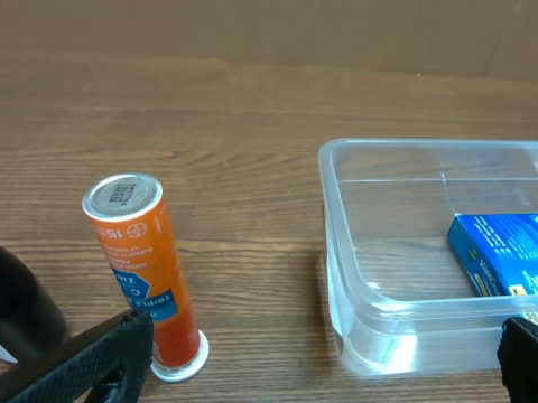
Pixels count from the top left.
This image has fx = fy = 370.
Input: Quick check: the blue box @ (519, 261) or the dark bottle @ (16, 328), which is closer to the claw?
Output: dark bottle
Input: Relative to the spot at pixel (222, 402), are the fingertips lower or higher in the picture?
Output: higher
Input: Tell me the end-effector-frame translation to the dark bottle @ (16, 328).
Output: left: 0.152 m, down: 0.062 m and forward: 0.062 m
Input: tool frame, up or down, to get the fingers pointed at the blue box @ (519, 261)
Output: down
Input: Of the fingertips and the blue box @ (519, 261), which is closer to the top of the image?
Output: the blue box @ (519, 261)
